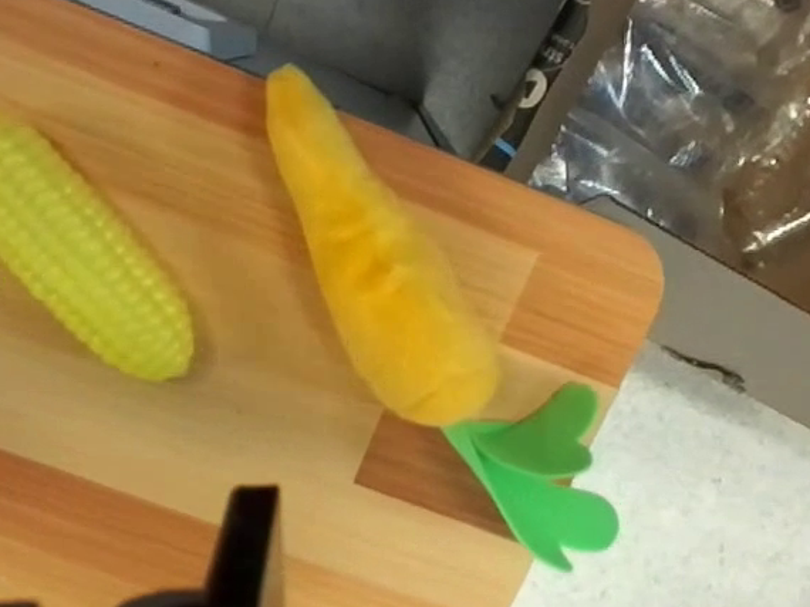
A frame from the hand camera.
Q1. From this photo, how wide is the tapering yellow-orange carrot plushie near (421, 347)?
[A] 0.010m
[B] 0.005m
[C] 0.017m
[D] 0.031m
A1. D

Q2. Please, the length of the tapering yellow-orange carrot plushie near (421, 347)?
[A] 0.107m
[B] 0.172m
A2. A

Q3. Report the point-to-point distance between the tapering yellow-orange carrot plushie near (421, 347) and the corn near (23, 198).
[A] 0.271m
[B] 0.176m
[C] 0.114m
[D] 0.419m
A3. C

